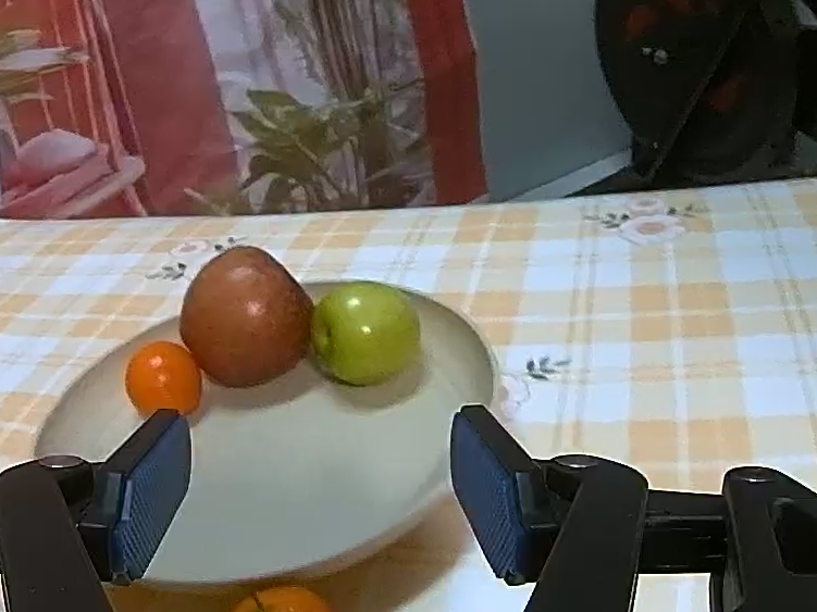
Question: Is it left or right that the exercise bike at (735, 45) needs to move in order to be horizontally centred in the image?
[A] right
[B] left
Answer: B

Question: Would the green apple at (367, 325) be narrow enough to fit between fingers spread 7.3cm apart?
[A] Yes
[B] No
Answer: A

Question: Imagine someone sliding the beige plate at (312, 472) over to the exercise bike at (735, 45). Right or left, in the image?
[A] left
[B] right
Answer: B

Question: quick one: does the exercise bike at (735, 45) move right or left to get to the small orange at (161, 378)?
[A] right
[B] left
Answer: B

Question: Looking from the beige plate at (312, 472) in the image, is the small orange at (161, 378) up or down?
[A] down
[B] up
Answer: B

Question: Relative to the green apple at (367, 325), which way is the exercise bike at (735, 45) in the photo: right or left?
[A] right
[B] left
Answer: A

